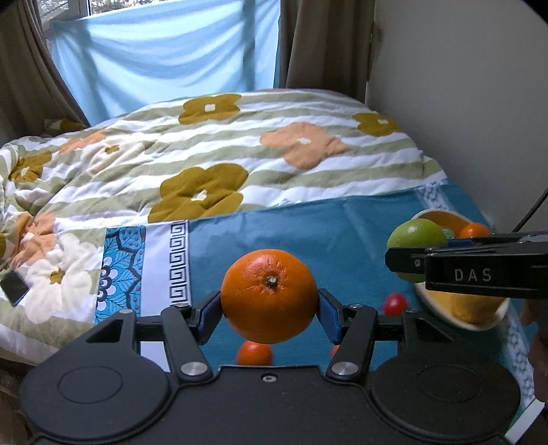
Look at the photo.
(1) Depth estimate for the flowered quilt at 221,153, please. (in m)
Solution: 0.759
(2) Can you tell whether the orange at 269,292 is broader than 0.069 meters?
Solution: No.
